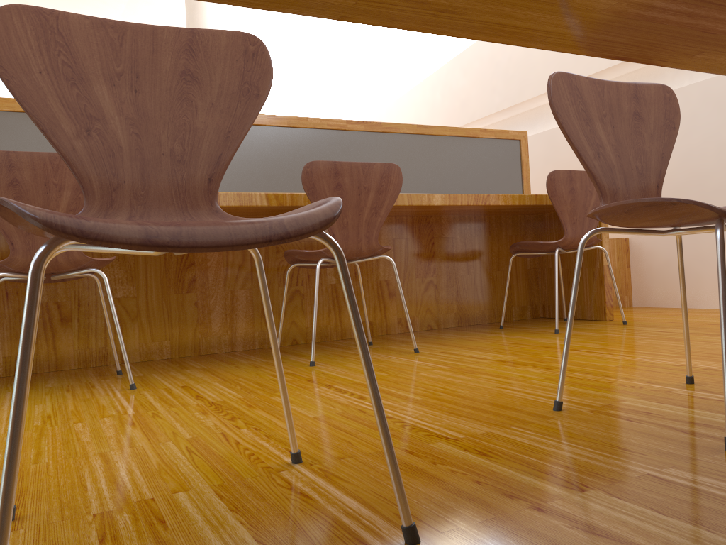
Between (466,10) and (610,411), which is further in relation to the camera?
(610,411)

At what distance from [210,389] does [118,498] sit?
0.85m

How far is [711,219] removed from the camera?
1110mm

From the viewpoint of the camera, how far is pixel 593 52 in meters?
0.79

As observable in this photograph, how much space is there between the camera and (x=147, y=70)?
92 centimetres

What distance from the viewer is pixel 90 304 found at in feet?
7.87

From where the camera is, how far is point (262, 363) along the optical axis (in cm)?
222

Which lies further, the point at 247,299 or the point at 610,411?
the point at 247,299

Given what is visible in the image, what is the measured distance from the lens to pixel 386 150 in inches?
120

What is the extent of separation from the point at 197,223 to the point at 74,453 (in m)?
0.74

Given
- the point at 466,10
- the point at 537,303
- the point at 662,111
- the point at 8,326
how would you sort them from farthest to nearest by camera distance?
the point at 537,303
the point at 8,326
the point at 662,111
the point at 466,10

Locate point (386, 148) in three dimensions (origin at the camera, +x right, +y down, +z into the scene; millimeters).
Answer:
(112, -601, 3054)

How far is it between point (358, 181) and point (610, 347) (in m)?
1.02

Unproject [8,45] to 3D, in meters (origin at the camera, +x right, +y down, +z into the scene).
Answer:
(-0.47, -0.30, 0.83)

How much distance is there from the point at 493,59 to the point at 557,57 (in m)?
0.69

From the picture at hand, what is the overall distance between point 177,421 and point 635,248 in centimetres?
316

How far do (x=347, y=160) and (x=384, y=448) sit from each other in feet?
7.81

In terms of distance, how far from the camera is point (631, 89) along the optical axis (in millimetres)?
1388

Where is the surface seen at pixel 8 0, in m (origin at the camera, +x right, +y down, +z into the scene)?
(-3.91, -3.00, 6.94)

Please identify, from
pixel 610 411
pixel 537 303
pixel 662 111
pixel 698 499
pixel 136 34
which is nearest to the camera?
pixel 698 499

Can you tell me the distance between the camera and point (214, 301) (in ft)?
8.57

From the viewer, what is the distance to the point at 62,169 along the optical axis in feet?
5.77

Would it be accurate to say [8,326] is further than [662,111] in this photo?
Yes
